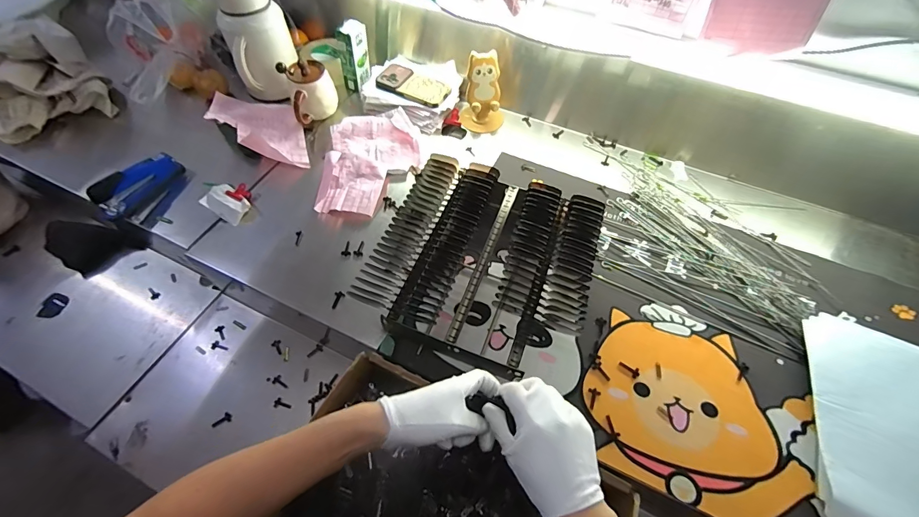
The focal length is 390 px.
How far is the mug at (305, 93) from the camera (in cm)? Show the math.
Opposite edges: (299, 59), (324, 120)
True size ≈ 13.7 cm
Size in pixels = sqrt((324 - 299)^2 + (120 - 59)^2) = 66 px
Depth = focal length * true size / size in pixels = 390 * 13.7 / 66 = 81.0 cm
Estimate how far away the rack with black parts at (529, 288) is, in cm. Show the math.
Opposite edges: (349, 287), (590, 285)
True size ≈ 36.5 cm
Size in pixels = sqrt((590 - 349)^2 + (287 - 285)^2) = 241 px
Depth = focal length * true size / size in pixels = 390 * 36.5 / 241 = 59.1 cm
